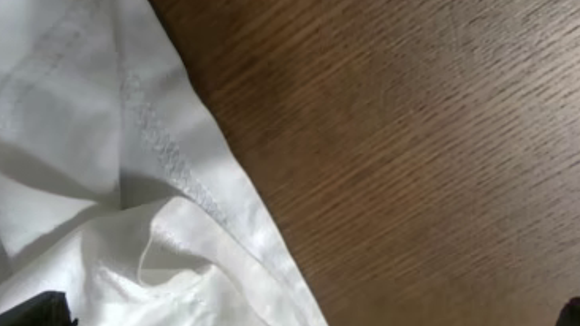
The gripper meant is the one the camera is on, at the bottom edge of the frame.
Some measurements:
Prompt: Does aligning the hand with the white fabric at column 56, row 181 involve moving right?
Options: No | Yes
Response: No

